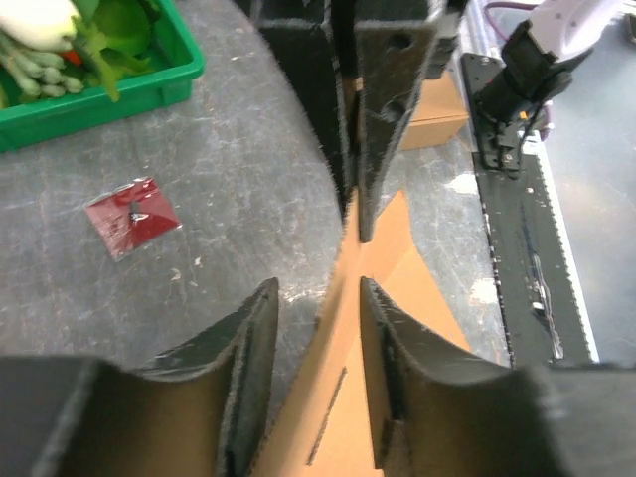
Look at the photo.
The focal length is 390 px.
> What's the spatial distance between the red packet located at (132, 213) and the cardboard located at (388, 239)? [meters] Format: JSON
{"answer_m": 0.267}
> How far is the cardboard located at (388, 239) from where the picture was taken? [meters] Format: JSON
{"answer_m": 0.261}
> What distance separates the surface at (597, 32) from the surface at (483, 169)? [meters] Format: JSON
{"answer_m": 0.190}
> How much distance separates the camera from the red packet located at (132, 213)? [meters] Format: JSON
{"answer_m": 0.387}
